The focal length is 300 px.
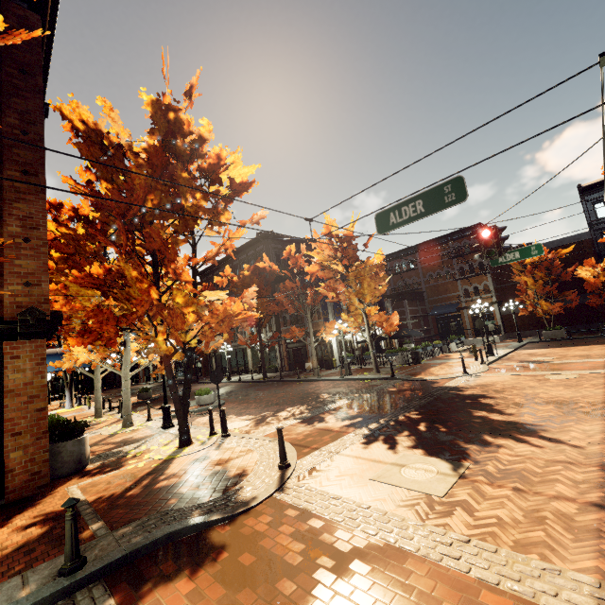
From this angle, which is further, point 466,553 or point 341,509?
point 341,509

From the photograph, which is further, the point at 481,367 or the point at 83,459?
the point at 481,367

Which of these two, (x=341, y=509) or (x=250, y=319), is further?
(x=250, y=319)

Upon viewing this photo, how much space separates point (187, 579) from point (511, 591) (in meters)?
3.53

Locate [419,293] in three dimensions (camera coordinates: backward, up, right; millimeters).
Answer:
(-36312, 1078, 14014)

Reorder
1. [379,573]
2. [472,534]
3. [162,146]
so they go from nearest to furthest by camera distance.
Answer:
[379,573] → [472,534] → [162,146]

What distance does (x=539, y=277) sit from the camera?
81.4 ft

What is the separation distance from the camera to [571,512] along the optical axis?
12.8ft

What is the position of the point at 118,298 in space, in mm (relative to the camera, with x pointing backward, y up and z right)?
(-8312, 117, -5052)

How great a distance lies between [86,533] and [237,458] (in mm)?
3283

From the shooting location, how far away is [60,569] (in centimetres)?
386

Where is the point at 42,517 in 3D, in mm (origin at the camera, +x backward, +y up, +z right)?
(-5684, -4041, -4893)

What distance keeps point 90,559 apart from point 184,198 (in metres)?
8.43

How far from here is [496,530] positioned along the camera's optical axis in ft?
12.3

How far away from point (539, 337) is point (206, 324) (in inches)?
1074

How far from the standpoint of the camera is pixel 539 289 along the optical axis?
2544 cm

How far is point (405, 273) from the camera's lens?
127 feet

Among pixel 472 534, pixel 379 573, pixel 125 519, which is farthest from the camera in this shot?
pixel 125 519

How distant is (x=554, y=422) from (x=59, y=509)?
10.8 meters

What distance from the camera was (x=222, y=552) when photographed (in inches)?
161

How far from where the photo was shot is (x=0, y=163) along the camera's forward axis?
7.81 m

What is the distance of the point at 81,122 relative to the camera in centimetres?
855

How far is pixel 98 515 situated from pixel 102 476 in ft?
7.75
